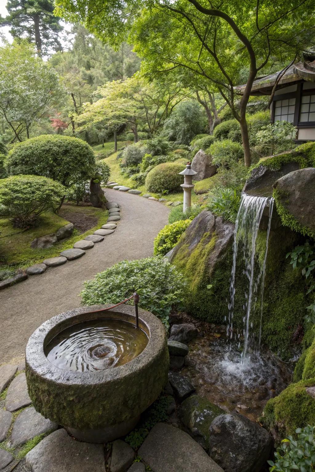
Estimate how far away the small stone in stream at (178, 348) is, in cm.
376.8
